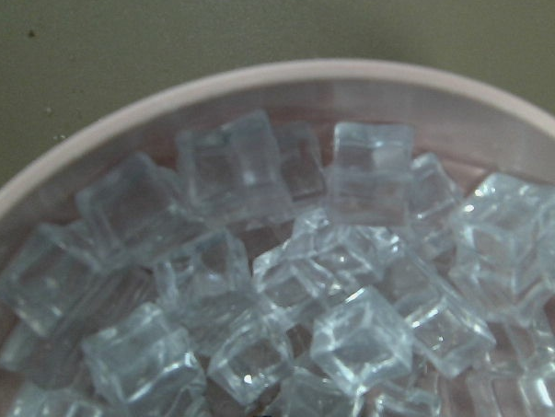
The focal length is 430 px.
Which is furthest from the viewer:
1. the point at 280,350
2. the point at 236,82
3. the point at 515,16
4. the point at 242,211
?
the point at 515,16

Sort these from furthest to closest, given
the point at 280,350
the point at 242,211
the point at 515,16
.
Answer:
the point at 515,16 → the point at 280,350 → the point at 242,211

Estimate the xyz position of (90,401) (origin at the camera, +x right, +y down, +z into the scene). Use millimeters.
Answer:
(-56, 58, 128)

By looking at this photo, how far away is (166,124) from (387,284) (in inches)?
3.27

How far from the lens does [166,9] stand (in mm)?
165

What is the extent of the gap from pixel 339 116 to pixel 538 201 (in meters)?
0.059

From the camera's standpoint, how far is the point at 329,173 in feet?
0.391

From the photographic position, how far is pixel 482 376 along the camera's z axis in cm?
14.5

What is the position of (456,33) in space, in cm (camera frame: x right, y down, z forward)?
(7.7, -7.5, 18.2)

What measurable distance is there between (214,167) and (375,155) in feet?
0.143

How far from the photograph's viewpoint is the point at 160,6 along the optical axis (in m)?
0.165

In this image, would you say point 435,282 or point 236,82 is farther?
point 435,282

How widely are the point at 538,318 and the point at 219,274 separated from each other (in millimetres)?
105

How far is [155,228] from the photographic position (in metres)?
0.114

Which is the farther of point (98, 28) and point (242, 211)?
point (98, 28)

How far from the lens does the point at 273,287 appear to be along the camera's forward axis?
13.8 cm

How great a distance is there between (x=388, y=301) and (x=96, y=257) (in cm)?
8.6

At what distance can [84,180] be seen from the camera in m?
0.095

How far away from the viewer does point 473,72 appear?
18.6 cm

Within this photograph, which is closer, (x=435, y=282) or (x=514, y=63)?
(x=435, y=282)

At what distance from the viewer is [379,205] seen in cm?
12.2

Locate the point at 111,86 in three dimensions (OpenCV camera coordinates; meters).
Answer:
(-0.065, -0.048, 0.168)

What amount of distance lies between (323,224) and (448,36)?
4.37 inches
